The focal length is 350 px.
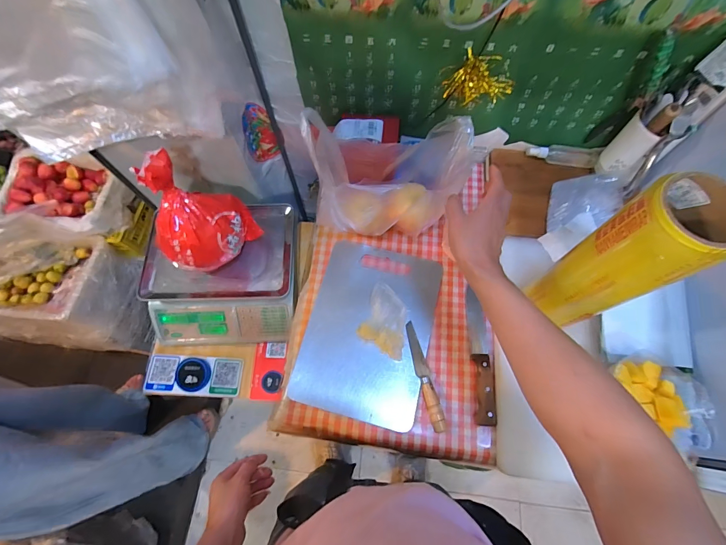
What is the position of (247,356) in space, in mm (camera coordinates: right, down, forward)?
(-280, 203, 836)

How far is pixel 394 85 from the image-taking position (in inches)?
27.12

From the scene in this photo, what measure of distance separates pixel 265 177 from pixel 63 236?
2.421ft

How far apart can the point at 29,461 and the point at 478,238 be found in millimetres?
902

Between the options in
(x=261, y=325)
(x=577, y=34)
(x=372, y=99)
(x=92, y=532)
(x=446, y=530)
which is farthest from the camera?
(x=92, y=532)

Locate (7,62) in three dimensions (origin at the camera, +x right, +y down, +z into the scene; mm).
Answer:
(-461, -272, 448)

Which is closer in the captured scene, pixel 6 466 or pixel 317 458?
pixel 6 466

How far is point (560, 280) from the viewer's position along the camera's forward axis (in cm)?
50.9

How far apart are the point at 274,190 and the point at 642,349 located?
3.017 ft

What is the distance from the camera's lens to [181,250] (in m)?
0.67

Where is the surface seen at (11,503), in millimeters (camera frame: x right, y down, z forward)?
(-614, 404, 604)

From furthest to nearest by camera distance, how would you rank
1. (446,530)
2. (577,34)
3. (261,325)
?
(261,325), (577,34), (446,530)

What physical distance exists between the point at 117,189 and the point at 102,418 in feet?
2.39

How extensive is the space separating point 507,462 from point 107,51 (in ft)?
2.70

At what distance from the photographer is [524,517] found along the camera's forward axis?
3.842 feet

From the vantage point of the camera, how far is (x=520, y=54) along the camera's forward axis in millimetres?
617

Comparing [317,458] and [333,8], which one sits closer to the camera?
[333,8]

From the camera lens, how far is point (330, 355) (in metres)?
0.66

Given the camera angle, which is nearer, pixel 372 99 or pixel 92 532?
pixel 372 99

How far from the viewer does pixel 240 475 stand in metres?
0.51

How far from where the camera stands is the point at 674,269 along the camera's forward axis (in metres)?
0.35

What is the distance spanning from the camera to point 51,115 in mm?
537

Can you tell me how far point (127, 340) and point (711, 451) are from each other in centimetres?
159.0
